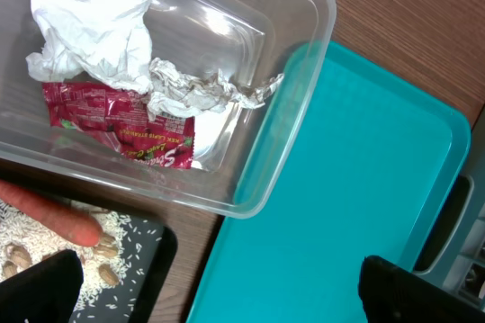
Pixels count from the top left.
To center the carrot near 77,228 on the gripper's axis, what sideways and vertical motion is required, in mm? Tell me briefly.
Go 132 mm to the left and 101 mm down.
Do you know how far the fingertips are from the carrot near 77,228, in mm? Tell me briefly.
Looks like 220 mm.
